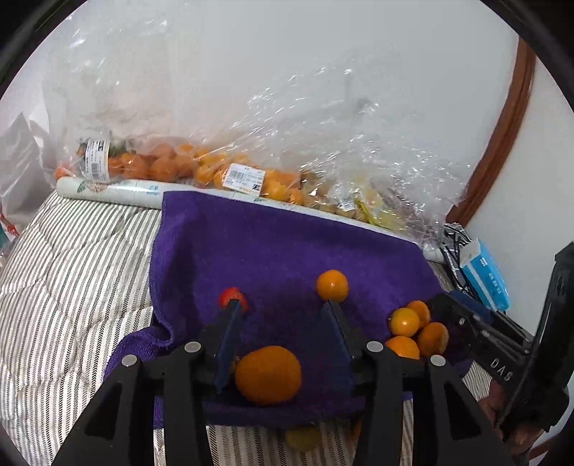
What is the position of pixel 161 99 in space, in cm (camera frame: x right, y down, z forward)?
(-16.6, -20.4, 21.7)

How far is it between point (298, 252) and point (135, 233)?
18.8cm

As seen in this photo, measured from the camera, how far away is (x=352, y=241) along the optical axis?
10.97 inches

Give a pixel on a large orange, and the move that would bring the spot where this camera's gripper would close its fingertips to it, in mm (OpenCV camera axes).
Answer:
[268, 375], offset (-9, 40, -16)

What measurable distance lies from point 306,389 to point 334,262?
0.155 metres

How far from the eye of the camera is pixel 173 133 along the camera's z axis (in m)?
0.268

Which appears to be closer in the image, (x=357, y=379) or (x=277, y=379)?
(x=357, y=379)

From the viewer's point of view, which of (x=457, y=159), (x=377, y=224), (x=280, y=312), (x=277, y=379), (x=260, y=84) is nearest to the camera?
(x=277, y=379)

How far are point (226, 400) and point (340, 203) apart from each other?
287 millimetres

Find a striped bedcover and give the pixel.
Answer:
(71,272)

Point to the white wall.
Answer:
[287, 54]

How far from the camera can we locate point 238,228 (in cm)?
23.2

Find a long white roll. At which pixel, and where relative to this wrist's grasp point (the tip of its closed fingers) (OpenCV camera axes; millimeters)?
[118, 192], offset (-200, -103, 78)

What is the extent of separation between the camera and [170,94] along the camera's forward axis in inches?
8.58

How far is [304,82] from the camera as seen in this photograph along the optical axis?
0.796 feet

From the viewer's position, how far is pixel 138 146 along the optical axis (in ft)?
0.806

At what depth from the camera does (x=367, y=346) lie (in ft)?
0.250

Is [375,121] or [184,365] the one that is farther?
[375,121]

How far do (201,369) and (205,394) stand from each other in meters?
0.010

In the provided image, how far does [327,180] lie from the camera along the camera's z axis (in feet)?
1.056

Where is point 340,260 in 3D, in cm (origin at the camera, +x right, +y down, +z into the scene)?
(7.1, 1.5, 26.8)
